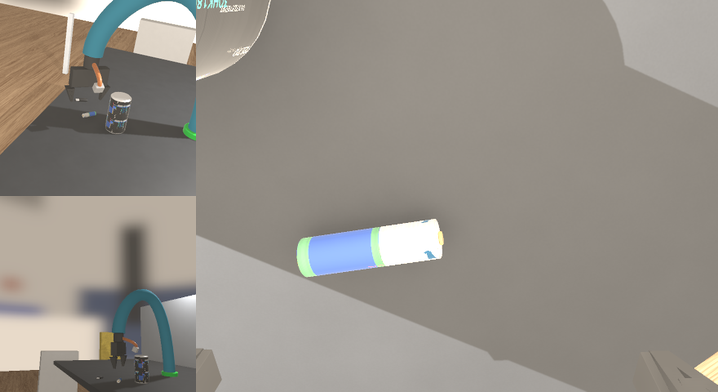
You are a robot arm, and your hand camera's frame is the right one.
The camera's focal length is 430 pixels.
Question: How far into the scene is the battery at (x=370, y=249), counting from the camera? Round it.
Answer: That's 15 centimetres.

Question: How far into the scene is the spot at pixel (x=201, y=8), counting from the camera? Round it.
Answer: That's 9 centimetres.

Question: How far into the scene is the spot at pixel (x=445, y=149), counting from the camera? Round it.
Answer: That's 15 centimetres.

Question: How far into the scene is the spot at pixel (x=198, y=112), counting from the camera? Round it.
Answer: That's 14 centimetres.

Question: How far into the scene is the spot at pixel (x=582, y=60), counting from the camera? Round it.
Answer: That's 14 centimetres.

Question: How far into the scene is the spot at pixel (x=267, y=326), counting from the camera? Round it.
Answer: That's 18 centimetres.

